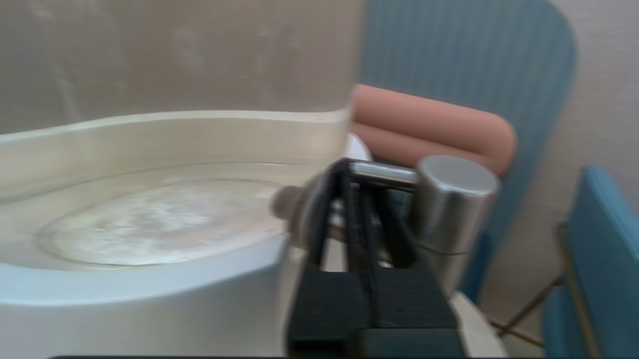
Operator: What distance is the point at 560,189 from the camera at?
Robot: Seen from the camera, the point at 560,189 lies at a depth of 92.1 centimeters.
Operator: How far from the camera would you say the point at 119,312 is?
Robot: The photo places the point at 119,312 at a depth of 10.2 centimeters.
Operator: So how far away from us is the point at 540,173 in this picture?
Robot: Seen from the camera, the point at 540,173 lies at a depth of 92.1 centimeters.
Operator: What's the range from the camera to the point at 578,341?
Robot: In this image, the depth of the point at 578,341 is roughly 66.7 centimeters.
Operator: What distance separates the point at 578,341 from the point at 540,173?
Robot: Measured point to point, the point at 578,341 and the point at 540,173 are 43.9 centimeters apart.
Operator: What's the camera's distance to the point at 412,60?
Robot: From the look of it, the point at 412,60 is 94.8 centimeters from the camera.
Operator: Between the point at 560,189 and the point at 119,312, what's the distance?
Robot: Straight-line distance, the point at 560,189 to the point at 119,312: 109.8 centimeters.
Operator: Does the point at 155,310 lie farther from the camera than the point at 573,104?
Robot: no
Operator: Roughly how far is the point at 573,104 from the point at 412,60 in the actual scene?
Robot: The estimated distance from the point at 412,60 to the point at 573,104 is 41.3 centimeters.
